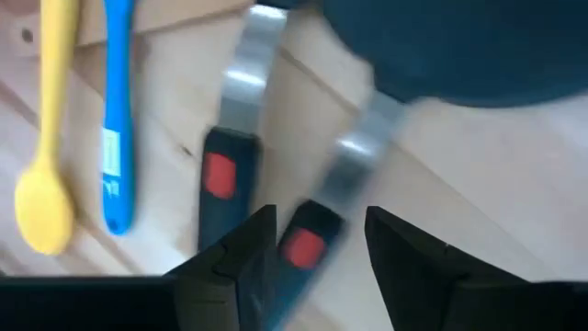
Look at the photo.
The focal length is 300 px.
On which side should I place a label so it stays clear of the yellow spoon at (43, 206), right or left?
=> right
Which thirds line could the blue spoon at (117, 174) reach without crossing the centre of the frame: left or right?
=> left
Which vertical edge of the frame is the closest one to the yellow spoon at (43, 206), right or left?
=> left
